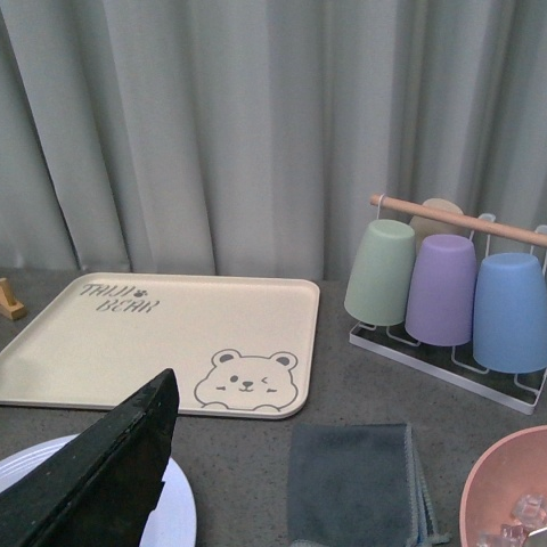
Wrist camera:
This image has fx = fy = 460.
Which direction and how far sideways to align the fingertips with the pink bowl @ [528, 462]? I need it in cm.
Right by 15.4 cm.
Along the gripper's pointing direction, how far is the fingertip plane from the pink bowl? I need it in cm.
Roughly 15.8 cm.
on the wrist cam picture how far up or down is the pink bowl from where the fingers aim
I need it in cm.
Down by 23.1 cm.
